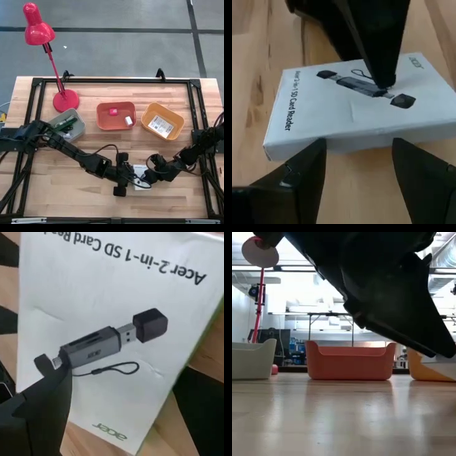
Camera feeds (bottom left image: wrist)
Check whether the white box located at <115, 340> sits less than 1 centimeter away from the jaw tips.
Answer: no
